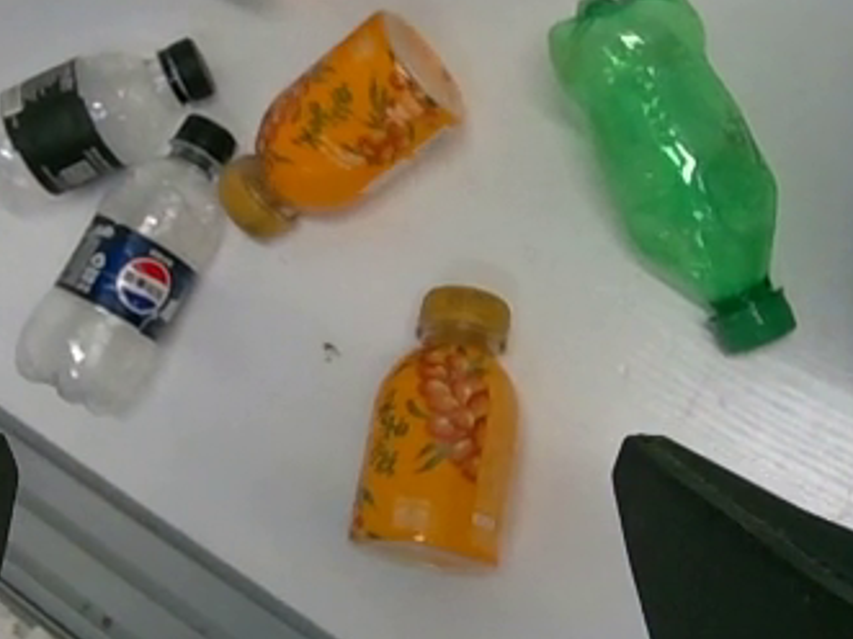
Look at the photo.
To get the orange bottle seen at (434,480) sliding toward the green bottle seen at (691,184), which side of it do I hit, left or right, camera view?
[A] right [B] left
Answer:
B
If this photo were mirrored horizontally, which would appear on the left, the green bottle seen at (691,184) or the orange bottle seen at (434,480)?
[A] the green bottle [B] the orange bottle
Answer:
A
